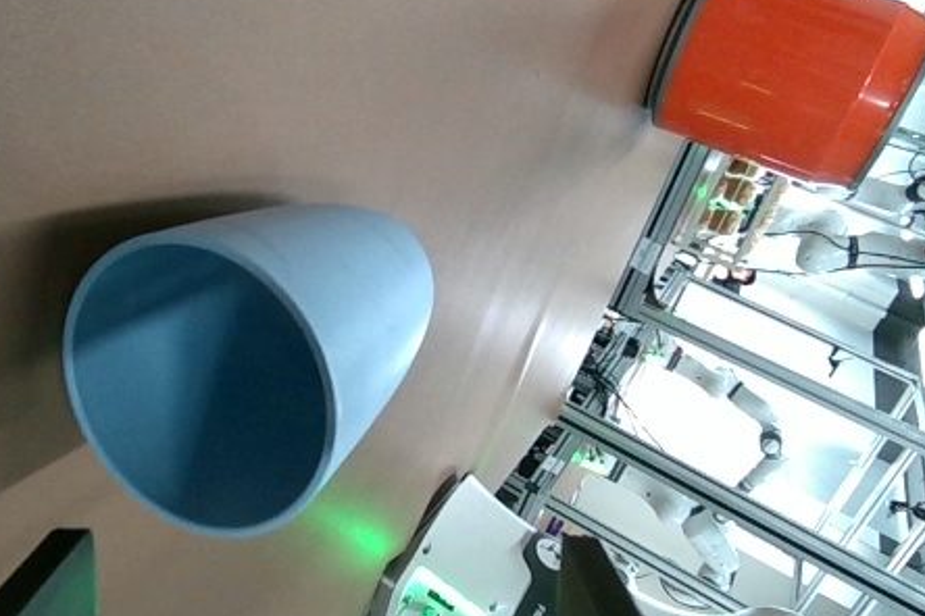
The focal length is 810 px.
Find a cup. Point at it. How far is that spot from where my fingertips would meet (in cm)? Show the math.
Where the fingertips would meet: at (328, 582), depth ~ 16.4 cm
Cup: at (309, 319), depth ~ 18.5 cm
Ahead = object depth - fingertip depth = 18.5 - 16.4 = 2.1 cm
Right of the fingertips ~ -0.6 cm
Down from the fingertips ~ -5.3 cm
Distance = sqrt(ahead**2 + right**2 + down**2) = sqrt(2.1**2 + (-0.6)**2 + (-5.3)**2) = 5.7 cm
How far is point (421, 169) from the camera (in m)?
0.37
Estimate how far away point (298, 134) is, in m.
0.26
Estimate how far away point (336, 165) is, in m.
0.30
